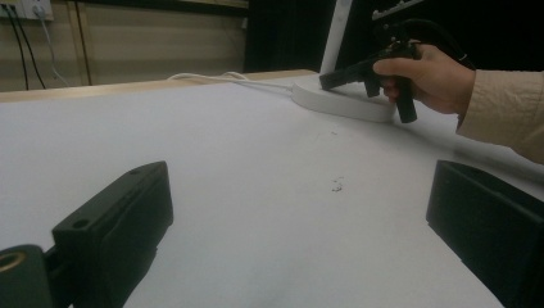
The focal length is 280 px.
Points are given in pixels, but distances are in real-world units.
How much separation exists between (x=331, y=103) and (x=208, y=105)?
0.613ft

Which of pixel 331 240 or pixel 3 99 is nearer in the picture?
pixel 331 240

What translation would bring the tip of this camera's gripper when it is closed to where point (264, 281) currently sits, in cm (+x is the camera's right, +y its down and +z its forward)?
(-1.4, 7.1, 5.8)

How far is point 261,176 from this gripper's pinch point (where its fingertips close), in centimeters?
15.7

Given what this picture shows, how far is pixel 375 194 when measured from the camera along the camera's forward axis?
0.887 feet

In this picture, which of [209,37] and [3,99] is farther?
[209,37]

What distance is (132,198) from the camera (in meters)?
0.070

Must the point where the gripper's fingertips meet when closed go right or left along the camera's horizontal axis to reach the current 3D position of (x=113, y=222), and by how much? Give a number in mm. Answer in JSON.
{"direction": "left", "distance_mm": 45}

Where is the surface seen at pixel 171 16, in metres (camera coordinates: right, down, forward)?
(-0.522, -0.716, 1.433)

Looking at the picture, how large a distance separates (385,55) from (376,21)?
52mm

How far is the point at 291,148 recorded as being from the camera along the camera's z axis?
1.075ft

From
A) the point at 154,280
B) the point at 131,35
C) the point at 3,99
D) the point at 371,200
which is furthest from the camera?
the point at 131,35

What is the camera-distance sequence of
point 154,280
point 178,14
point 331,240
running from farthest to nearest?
point 178,14
point 331,240
point 154,280

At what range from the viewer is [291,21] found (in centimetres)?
123.0

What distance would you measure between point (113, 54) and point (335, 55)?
4.237 feet

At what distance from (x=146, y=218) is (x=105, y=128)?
27.2 cm

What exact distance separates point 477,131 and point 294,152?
0.233 metres

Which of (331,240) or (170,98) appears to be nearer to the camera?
(331,240)

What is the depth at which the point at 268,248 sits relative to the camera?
0.194 m

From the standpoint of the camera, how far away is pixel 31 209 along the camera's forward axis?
191mm

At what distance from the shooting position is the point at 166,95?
406 millimetres

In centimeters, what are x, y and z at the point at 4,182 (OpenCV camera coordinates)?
(-20.2, 2.2, 20.9)

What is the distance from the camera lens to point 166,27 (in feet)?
4.736

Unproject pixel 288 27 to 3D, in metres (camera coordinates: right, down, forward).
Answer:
(0.072, -0.573, 1.255)

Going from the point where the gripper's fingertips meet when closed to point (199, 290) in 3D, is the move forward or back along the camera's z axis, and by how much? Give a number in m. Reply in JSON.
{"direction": "forward", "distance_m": 0.046}

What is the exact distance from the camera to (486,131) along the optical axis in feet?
1.111

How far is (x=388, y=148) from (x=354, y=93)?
130 mm
